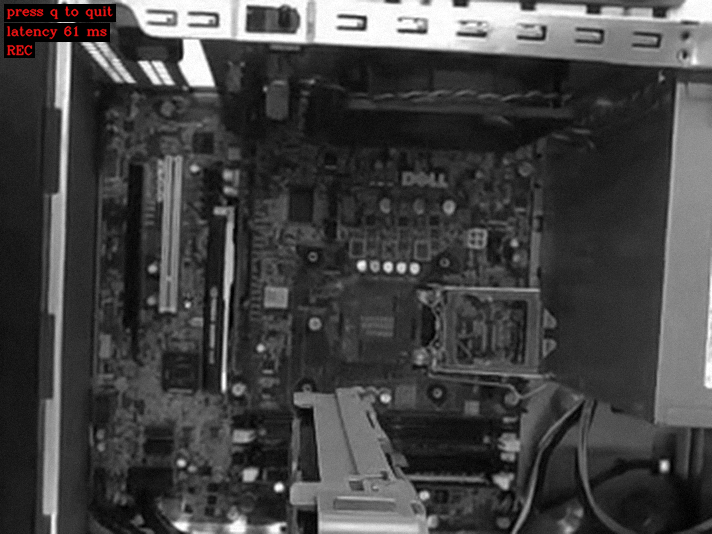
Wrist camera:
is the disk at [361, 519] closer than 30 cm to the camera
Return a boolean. True
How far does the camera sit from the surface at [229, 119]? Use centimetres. 43.7 cm.
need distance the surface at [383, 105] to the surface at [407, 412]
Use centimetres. 20.6 cm.
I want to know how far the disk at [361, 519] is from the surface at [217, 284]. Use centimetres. 24.2 cm.
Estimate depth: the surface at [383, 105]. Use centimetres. 30.3 cm.
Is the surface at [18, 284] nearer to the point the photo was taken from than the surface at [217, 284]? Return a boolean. True
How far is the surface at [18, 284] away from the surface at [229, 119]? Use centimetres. 19.1 cm.
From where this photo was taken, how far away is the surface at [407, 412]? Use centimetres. 44.7 cm.
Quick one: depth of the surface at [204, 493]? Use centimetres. 43.5 cm.
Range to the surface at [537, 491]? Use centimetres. 45.4 cm.
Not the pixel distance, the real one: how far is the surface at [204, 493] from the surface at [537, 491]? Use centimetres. 19.2 cm.
